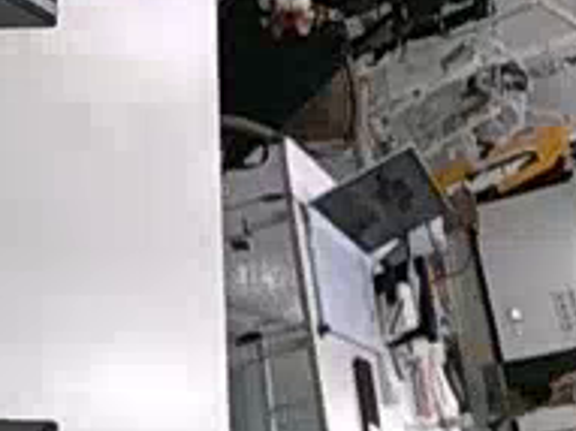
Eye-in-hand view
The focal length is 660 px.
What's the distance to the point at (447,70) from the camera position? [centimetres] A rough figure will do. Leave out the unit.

515

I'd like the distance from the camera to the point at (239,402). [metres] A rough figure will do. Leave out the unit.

2.54

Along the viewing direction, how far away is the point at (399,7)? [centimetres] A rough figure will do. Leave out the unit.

330

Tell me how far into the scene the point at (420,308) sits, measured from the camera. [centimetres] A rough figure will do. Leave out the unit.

156

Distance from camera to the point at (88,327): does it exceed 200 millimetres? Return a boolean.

true

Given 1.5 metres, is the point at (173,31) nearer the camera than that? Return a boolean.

true

